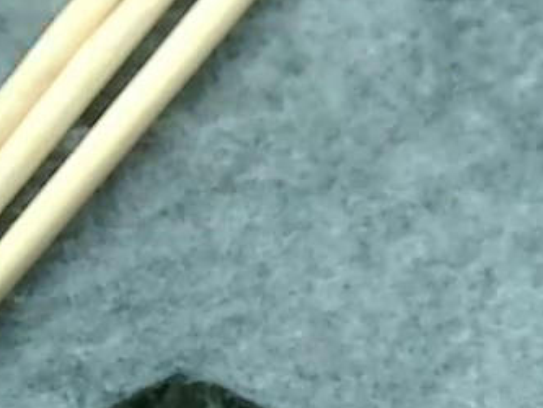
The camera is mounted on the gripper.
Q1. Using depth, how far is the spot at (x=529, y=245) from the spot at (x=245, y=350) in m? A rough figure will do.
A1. 0.05 meters

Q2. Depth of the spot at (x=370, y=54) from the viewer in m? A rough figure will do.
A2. 0.11 meters

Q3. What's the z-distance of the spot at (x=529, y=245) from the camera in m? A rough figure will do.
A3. 0.11 meters

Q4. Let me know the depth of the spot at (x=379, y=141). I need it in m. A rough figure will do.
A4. 0.11 meters

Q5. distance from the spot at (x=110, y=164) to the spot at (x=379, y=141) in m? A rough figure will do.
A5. 0.04 meters

